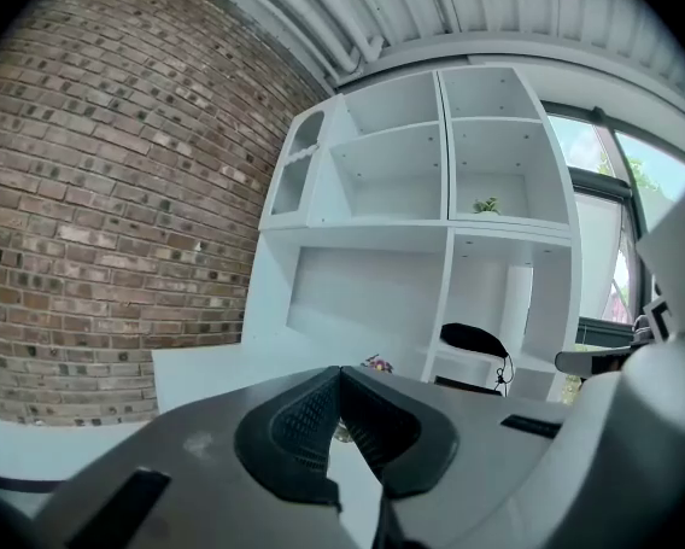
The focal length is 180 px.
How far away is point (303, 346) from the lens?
2.616 feet

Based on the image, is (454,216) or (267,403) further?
(454,216)

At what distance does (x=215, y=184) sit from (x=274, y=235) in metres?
0.35

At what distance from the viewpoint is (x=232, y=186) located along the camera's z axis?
0.70 meters

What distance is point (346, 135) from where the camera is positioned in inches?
26.55

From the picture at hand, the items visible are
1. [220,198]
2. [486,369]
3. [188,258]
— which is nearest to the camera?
[486,369]

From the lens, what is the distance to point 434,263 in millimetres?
629

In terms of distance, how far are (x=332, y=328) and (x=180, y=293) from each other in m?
0.67

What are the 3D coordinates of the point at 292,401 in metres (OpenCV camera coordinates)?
(-0.021, 0.053, 0.066)

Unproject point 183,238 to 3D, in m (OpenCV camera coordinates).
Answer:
(-0.612, -0.144, 0.564)

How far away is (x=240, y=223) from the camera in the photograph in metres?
0.77

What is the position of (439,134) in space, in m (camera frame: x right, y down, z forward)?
(0.280, -0.402, 0.418)

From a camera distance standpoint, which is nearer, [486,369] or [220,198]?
[486,369]

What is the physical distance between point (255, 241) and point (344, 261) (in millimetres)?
453

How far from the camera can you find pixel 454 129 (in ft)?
1.27

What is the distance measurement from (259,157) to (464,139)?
878mm

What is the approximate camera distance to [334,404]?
0.09 metres

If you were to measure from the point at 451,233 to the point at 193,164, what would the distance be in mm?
910

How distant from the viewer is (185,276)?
23.02 inches

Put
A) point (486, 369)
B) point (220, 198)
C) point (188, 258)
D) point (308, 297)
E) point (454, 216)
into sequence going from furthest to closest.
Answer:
point (308, 297), point (220, 198), point (188, 258), point (486, 369), point (454, 216)

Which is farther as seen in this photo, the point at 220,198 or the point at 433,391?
the point at 220,198

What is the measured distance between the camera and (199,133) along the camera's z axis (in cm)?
51.6

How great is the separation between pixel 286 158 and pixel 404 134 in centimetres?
50.8
